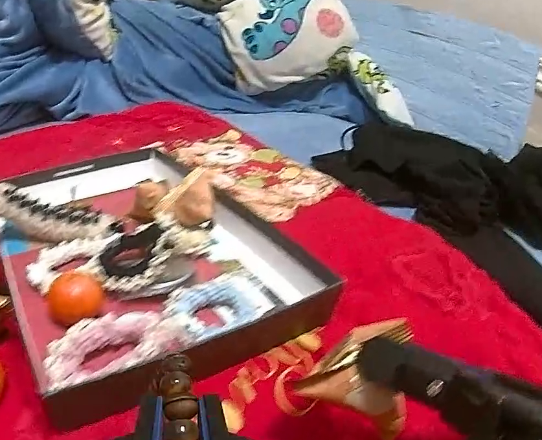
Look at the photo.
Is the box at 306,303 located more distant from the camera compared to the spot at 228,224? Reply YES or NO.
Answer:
NO.
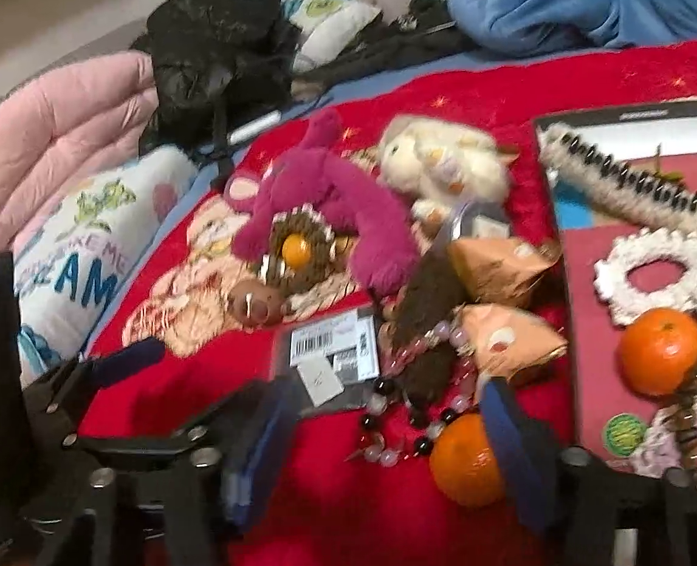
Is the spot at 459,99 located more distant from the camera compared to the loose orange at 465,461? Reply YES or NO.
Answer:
YES.
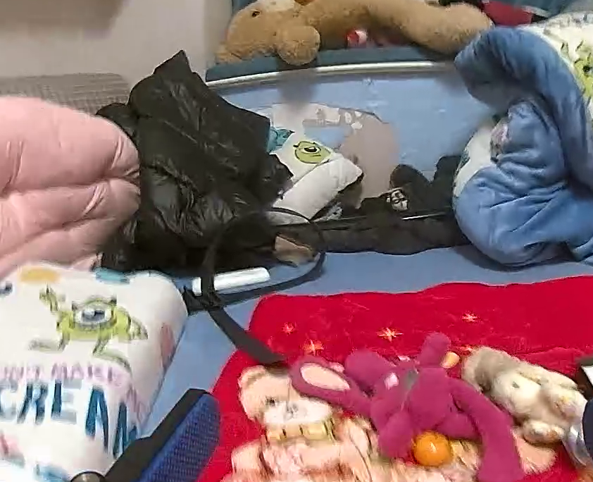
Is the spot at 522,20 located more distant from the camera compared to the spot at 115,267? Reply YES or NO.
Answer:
YES.
